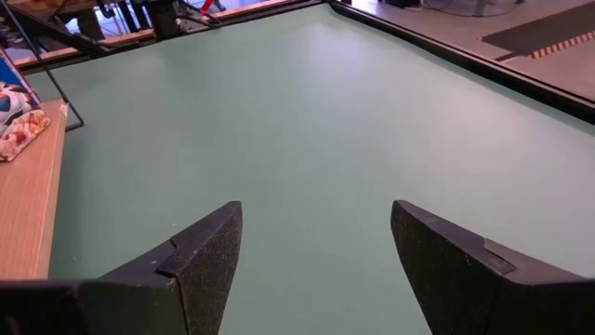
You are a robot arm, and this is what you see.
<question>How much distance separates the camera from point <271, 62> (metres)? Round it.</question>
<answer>0.53 m</answer>
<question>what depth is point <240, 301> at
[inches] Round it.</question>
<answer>9 in</answer>
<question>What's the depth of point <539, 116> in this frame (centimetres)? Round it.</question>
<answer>35 cm</answer>
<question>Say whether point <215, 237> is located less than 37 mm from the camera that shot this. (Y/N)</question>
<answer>N</answer>
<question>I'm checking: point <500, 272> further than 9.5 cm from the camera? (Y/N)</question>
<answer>N</answer>
